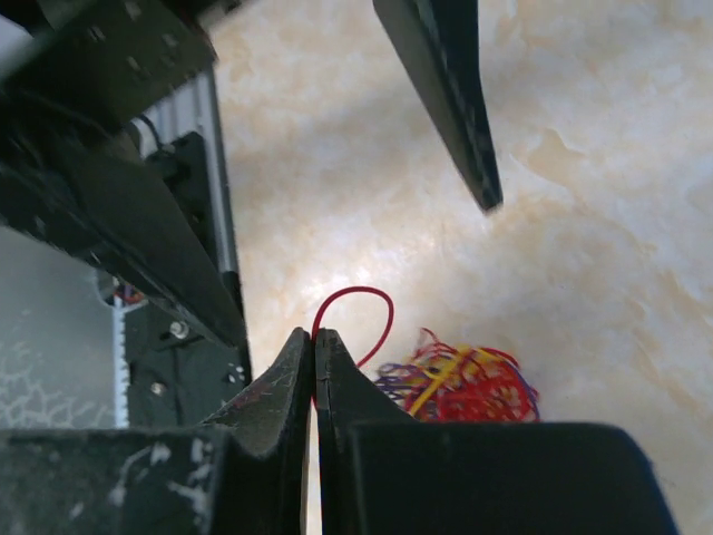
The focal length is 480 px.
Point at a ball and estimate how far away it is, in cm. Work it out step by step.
Position in the image: (461, 386)
Opposite edges: (387, 363), (536, 407)
Apparent size = sqrt((536 - 387)^2 + (407 - 363)^2) = 155 px
Physical size ≈ 9.2 cm
Distance = focal length * physical size / apparent size = 480 * 9.2 / 155 = 28.5 cm
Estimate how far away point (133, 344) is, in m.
0.411
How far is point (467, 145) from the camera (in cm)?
11.6
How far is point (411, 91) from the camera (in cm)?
36.7
